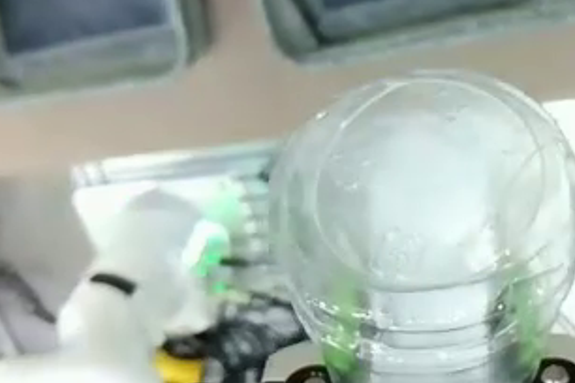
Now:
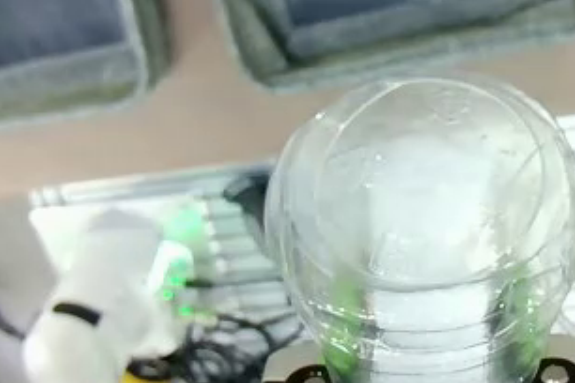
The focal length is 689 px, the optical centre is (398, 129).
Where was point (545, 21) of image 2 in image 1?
[560, 3]
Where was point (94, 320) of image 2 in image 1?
[130, 290]
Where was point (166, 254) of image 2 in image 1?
[202, 232]
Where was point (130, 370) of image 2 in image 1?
[164, 348]
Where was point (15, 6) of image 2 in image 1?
out of view
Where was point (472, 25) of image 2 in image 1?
[493, 8]
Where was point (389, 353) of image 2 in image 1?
moved
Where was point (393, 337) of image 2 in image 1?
moved
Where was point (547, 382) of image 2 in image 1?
on the gripper
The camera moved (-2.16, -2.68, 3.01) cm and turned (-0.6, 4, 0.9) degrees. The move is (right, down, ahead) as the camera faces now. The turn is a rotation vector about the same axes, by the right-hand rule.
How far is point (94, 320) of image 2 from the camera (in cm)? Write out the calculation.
Match in image 1: (130, 290)
Lens distortion: too large to triangulate
Estimated depth ≈ 67.2 cm
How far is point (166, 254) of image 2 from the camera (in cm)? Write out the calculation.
Match in image 1: (202, 232)
Lens distortion: too large to triangulate
Estimated depth ≈ 82.3 cm
